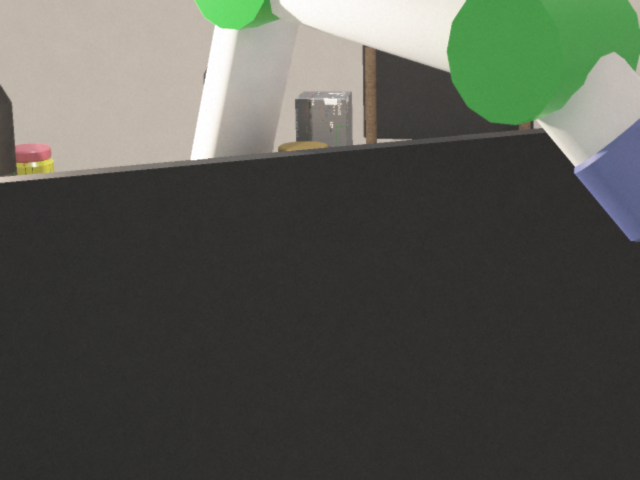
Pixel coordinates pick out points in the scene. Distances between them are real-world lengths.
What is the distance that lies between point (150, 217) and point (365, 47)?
8.265ft

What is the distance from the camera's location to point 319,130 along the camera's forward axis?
6.522ft

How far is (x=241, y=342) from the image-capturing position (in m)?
1.161

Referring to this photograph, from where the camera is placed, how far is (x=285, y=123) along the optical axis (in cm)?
514.9

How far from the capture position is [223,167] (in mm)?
1122

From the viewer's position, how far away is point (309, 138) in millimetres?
1993

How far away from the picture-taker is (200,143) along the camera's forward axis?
1198 mm

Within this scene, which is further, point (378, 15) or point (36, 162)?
point (36, 162)

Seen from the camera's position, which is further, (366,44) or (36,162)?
(36,162)

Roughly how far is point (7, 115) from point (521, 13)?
0.923 m

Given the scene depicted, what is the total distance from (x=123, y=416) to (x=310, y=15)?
0.344 metres

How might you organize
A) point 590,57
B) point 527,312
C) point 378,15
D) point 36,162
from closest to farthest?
point 590,57 → point 378,15 → point 527,312 → point 36,162

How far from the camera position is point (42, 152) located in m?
1.915

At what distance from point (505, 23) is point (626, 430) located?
55.5cm

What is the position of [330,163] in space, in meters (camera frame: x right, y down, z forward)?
(0.008, -0.060, 1.152)

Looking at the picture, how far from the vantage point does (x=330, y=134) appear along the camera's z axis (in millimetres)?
1987

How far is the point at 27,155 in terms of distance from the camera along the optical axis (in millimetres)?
1905

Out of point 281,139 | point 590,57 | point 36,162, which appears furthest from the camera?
point 281,139

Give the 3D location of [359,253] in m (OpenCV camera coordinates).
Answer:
(0.032, 0.011, 1.180)

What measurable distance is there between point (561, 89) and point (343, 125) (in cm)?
112.1

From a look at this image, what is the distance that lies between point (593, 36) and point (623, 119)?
5.3cm

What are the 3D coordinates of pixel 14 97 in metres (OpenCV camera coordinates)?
(-1.124, -0.524, 5.369)

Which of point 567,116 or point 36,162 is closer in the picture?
point 567,116
